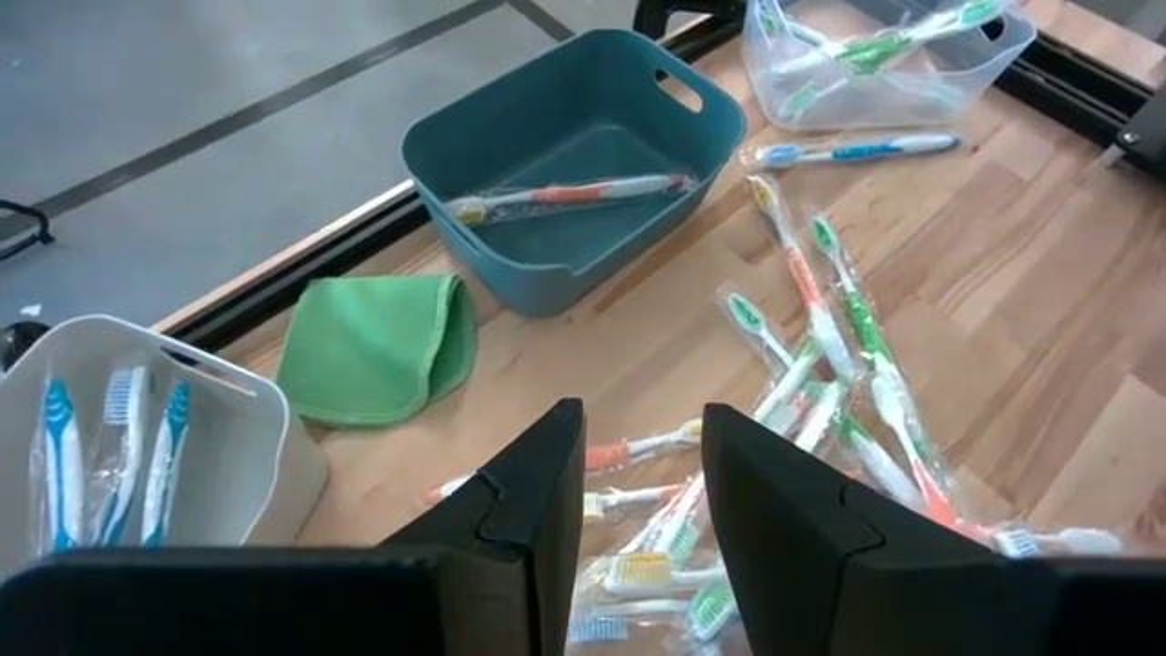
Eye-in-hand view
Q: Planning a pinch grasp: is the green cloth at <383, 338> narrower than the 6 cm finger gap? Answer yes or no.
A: No.
